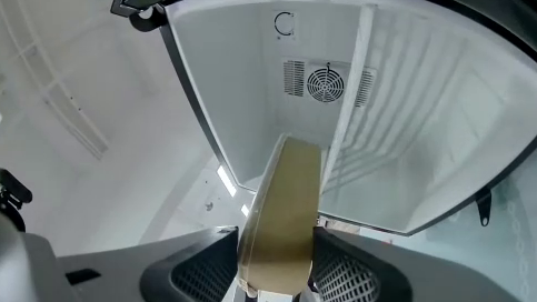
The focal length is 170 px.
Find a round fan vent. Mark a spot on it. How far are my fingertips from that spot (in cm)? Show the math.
Where the fingertips would meet: pixel (266, 223), depth ≈ 10.7 cm
Round fan vent: pixel (325, 83), depth ≈ 33.6 cm
Forward = object depth − fingertip depth = 33.6 − 10.7 = 22.9 cm
Right of the fingertips ≈ 11.0 cm
Down from the fingertips ≈ -18.3 cm
Straight-line distance = √(forward² + right² + down²) = √(22.9² + 11.0² + (-18.3)²) = 31.3 cm
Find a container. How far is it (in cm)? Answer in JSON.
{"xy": [282, 210], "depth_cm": 11.0}
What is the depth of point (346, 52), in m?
0.28
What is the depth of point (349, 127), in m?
0.41
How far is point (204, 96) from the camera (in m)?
0.22
